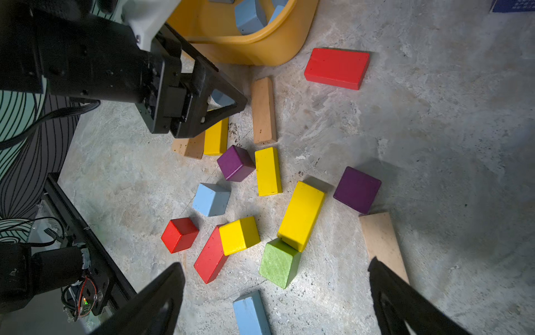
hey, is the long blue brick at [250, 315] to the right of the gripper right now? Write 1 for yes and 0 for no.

0

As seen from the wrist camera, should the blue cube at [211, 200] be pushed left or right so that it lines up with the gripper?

Right.

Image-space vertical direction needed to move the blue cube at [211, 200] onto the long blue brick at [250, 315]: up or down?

Down.

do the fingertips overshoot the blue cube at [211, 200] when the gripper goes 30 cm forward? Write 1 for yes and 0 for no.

1

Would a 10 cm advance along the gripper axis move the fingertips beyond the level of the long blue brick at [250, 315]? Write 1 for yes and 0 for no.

1

